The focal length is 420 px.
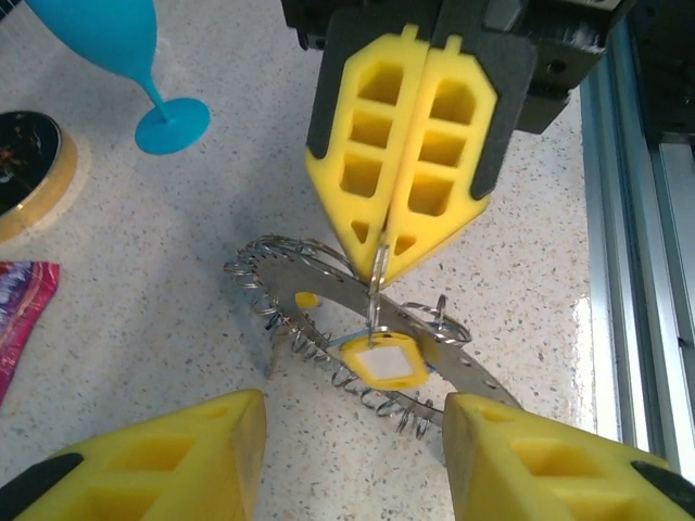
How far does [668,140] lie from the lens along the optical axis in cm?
32.0

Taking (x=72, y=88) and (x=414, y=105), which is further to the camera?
(x=72, y=88)

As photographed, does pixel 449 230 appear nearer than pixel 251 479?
No

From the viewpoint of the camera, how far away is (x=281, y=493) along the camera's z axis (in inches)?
9.38

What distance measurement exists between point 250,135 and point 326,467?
284 millimetres

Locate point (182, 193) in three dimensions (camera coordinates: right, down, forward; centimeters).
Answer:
(-14.1, -5.7, 36.0)

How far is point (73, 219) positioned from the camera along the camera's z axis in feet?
1.189

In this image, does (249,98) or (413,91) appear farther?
(249,98)

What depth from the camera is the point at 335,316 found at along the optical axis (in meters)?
0.287

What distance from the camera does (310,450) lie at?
9.73 inches

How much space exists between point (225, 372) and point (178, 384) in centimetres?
3.2

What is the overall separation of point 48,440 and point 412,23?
1.051ft

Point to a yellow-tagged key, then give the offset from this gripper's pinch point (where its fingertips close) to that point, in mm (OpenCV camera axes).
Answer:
(382,361), offset (10, -3, 38)

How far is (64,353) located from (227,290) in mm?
124

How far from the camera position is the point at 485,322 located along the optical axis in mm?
270

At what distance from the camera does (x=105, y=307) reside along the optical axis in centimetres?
31.4

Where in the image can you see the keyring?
(315, 284)

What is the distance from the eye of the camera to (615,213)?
0.299 meters

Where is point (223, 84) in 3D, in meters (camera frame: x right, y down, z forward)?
(-0.126, -0.179, 0.427)
